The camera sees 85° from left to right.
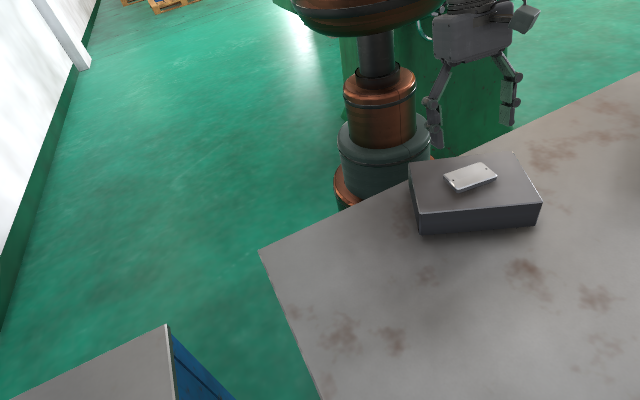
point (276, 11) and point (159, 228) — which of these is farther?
point (276, 11)

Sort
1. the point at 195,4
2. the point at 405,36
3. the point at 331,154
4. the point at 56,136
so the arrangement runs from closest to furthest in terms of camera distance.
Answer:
the point at 405,36 → the point at 331,154 → the point at 56,136 → the point at 195,4

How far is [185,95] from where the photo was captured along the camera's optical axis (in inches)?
132.88

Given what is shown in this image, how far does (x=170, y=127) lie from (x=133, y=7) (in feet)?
22.36

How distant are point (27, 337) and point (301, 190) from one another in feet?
4.76

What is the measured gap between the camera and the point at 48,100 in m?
3.33

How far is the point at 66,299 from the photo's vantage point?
67.34 inches

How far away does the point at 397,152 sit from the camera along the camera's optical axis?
1.01 m

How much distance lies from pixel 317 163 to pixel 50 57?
372.4cm

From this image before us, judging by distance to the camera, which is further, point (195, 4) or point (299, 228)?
point (195, 4)

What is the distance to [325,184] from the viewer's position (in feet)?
6.51

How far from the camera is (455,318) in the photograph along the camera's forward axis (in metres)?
0.52

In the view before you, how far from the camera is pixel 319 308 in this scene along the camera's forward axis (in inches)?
22.71

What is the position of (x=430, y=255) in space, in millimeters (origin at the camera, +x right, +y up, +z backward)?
(193, -97, -612)

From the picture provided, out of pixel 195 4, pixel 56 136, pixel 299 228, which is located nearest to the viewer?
pixel 299 228

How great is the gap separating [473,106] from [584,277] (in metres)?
1.53

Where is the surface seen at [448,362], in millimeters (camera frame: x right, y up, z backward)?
(176, -222, -479)

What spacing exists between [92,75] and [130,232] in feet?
11.68

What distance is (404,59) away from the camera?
63.65 inches

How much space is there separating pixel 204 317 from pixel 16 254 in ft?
4.35

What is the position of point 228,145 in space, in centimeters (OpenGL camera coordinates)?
(-65.7, 39.1, -251.4)

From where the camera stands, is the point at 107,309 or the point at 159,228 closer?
the point at 107,309

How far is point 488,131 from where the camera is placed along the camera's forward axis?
197.2cm
